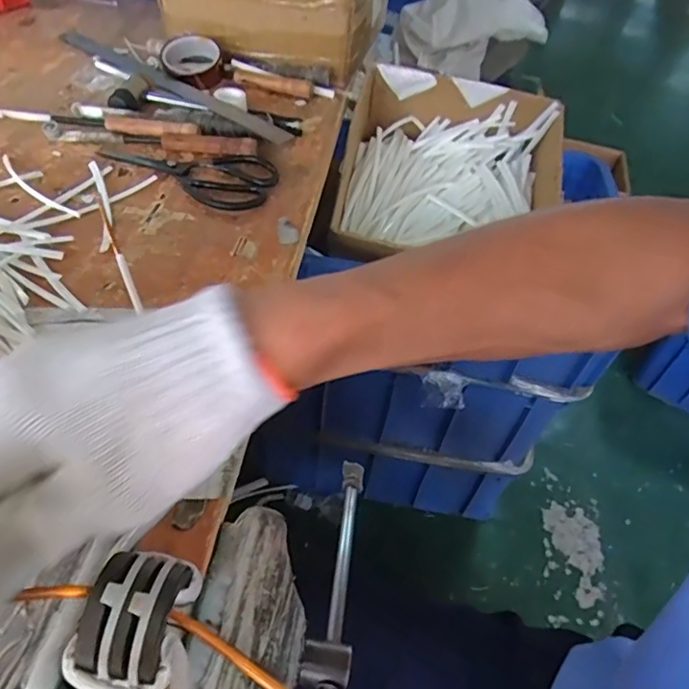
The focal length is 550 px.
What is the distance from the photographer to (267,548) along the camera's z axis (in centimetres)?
26.1

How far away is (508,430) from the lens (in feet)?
3.467

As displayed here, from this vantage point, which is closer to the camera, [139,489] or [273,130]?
[139,489]

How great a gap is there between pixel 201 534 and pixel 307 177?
0.503m

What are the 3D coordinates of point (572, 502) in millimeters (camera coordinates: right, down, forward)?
(571, 396, 1369)

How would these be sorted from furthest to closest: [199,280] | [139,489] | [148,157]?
1. [148,157]
2. [199,280]
3. [139,489]

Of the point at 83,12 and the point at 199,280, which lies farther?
the point at 83,12

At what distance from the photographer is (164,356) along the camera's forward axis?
0.610 ft

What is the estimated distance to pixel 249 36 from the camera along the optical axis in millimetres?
947

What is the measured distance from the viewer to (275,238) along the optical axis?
62.5 centimetres

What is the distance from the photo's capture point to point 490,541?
1.262 m

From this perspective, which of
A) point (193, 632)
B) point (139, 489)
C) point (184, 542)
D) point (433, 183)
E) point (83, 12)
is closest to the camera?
point (139, 489)

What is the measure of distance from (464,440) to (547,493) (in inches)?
17.71

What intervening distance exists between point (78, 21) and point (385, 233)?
751 millimetres

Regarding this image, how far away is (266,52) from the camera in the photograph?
0.962 metres

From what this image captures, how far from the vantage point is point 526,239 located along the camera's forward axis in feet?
0.812

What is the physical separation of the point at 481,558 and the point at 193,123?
105.9 centimetres

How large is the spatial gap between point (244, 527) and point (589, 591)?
3.909ft

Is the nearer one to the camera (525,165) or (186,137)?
(186,137)

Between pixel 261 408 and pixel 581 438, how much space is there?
150.2 centimetres

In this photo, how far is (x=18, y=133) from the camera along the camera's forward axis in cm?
73.9

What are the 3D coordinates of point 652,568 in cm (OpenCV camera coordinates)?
(70.0, 51.0, 124.3)

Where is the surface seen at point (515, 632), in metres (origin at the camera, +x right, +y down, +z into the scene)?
(0.167, 0.282, 0.534)
